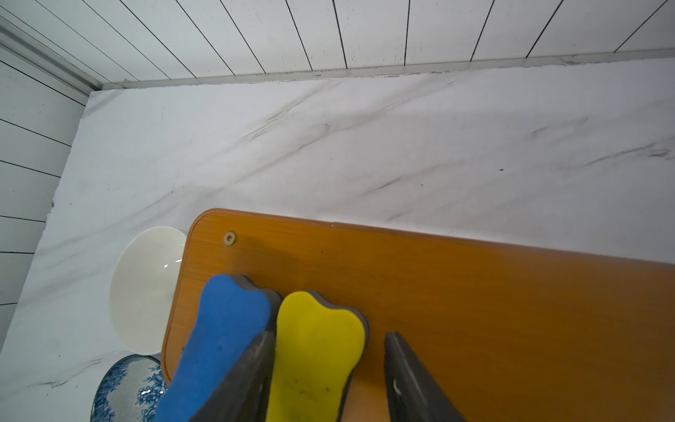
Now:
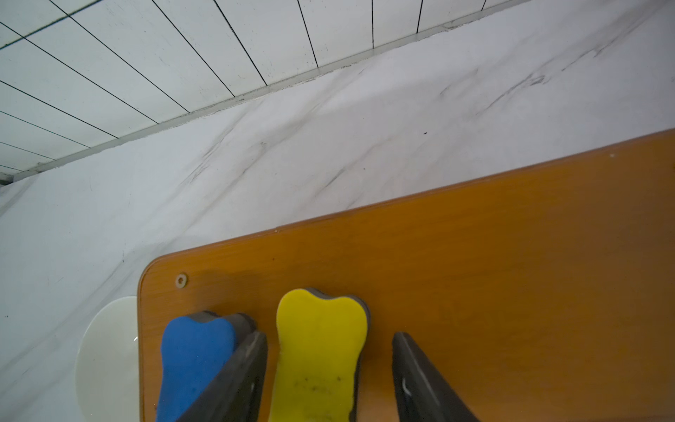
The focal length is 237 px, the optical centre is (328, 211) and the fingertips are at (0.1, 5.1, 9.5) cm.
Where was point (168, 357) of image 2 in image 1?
[205, 307]
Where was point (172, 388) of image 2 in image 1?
[199, 338]
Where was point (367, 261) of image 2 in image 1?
[416, 292]
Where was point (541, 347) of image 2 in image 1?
out of view
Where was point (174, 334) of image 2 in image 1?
[216, 288]
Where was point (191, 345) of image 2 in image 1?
[226, 305]
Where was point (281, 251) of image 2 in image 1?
[329, 248]
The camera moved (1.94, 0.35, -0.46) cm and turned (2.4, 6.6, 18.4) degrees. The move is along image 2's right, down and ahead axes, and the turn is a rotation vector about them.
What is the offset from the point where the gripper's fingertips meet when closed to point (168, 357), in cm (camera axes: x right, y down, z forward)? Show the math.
Same point in image 1: (205, 307)
Lens distortion: small
With the camera's turn undone = (205, 307) rotated by (-2.4, -6.6, -18.4) degrees = (208, 367)
Parallax in x = 208 − 168 = 40 px
Pixels from centre = 208 − 328 = -120 px
Depth = (focal length × move right − pixels from centre × move ahead) ÷ parallax = (237 × 1.94 − (-120) × (-0.46)) ÷ 40 = (459.78 − 55.2) ÷ 40 = 404.58 ÷ 40 = 10.1 cm
Right of the camera ≈ -6.9 cm
Down from the camera ≈ 5.8 cm
From the fingertips = (right, down, depth) − fingertips = (-6.9, 5.8, 10.1) − (0.1, 5.1, 9.5) = (-7.0, 0.7, 0.6) cm
Between the fingers? no
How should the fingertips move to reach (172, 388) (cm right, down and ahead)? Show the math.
Same point in image 1: (199, 338)
Lens distortion: small
With the camera's turn undone = (199, 338) rotated by (-2.4, -6.6, -18.4) degrees = (212, 402)
Parallax in x = 212 − 172 = 40 px
Pixels from centre = 212 − 328 = -116 px
Depth = (focal length × move right − pixels from centre × move ahead) ÷ parallax = (237 × 1.94 − (-116) × (-0.46)) ÷ 40 = (459.78 − 53.36) ÷ 40 = 406.42 ÷ 40 = 10.2 cm
Right of the camera ≈ -6.8 cm
Down from the camera ≈ 7.1 cm
From the fingertips = (right, down, depth) − fingertips = (-6.8, 7.1, 10.2) − (0.1, 5.1, 9.5) = (-6.9, 2.0, 0.7) cm
Between the fingers? no
